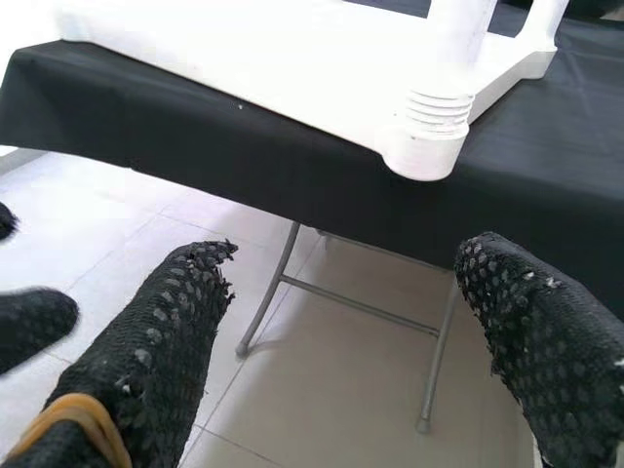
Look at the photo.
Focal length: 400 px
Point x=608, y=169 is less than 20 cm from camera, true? No.
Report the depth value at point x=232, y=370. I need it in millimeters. 848 mm.
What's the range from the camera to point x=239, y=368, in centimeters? It's roughly 85.0 cm from the lens.
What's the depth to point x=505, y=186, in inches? Depth: 11.5 in.
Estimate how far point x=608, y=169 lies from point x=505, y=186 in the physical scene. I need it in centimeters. The distance is about 9.7 cm.
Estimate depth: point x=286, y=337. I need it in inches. Around 34.9 in.
